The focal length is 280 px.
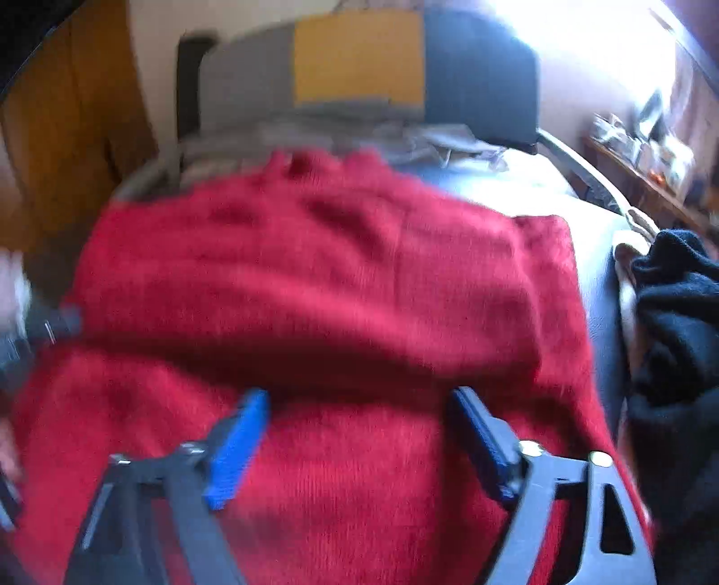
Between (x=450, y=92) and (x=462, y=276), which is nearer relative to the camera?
(x=462, y=276)

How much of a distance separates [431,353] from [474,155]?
61.3 cm

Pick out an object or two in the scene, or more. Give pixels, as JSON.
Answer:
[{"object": "cluttered shelf", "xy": [651, 153]}, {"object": "dark garment", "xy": [678, 323]}, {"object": "sweater", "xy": [337, 279]}]

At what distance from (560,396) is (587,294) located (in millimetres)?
130

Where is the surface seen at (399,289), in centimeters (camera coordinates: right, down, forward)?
(1.9, -1.2, 12.7)

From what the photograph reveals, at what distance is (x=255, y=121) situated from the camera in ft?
2.228

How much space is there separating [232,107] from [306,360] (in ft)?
3.204

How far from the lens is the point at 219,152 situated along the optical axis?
0.590 m

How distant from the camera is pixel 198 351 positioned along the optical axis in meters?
0.105

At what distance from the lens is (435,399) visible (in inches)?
4.25

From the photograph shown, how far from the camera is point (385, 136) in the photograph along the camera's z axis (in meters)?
0.569

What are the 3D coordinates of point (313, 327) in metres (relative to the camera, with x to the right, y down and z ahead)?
(-0.016, 0.005, 0.101)

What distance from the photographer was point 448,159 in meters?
0.496

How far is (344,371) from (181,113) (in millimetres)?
1207

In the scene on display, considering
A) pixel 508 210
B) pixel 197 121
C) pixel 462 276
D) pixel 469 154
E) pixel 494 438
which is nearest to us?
pixel 494 438

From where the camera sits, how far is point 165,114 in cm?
81.7

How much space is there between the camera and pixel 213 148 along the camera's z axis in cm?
60.0

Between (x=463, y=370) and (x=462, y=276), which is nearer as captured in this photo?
(x=463, y=370)
